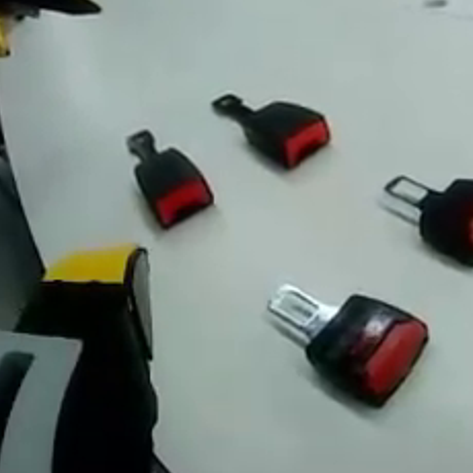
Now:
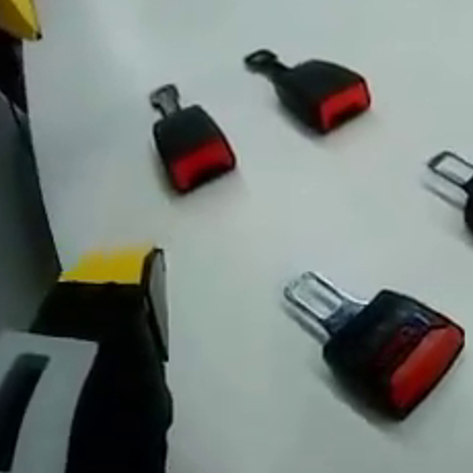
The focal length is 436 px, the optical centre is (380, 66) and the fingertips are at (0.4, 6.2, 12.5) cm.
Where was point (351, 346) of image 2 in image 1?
[328, 345]
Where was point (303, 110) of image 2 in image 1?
[270, 147]
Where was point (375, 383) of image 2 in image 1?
[351, 374]
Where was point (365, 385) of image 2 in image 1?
[342, 377]
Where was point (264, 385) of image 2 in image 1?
[253, 387]
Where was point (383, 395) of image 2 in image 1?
[359, 385]
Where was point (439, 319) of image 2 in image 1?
[403, 316]
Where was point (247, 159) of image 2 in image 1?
[223, 195]
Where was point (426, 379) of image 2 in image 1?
[398, 369]
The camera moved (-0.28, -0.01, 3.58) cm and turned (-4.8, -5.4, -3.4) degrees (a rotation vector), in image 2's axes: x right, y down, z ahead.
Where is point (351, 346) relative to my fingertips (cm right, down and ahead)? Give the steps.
Same point in image 1: (328, 345)
Lens distortion: noticeable, but triangulation still works here
Corrected for the turn = (328, 345) rotated by (4.8, 5.4, 3.4) degrees = (356, 292)
Parallax in y = 292 - 346 = -54 px
Pixels from centre = 292 - 66 = 226 px
Depth = (focal length × move down - pixels from centre × move ahead) / parallax = (436 × (-0.01) - 226 × 3.58) / (-54) = (-4.36 - 809.08) / (-54) = -813.44 / (-54) = 15.1 cm
Right of the camera ≈ -1.2 cm
Down from the camera ≈ 11.5 cm
From the fingertips = (right, down, depth) - fingertips = (-1.2, 11.5, 15.1) - (0.4, 6.2, 12.5) = (-1.6, 5.3, 2.6) cm
Between the fingers? no
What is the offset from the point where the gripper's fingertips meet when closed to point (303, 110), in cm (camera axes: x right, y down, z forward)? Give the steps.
Same point in image 1: (270, 147)
Lens distortion: small
Corrected for the turn = (270, 147) rotated by (4.8, 5.4, 3.4) degrees = (310, 103)
Parallax in x = 310 - 303 = 7 px, too small to triangulate
Depth by eye ≈ 32.2 cm
Right of the camera = (x - centre x) × depth / focal length = (303 - 380) × 32.2 / 436 = -5.7 cm
Down from the camera = (y - centre y) × depth / focal length = (110 - 66) × 32.2 / 436 = 3.2 cm
From the fingertips = (right, down, depth) - fingertips = (-5.7, 3.2, 32.2) - (0.4, 6.2, 12.5) = (-6.1, -3.0, 19.7) cm
Between the fingers? no
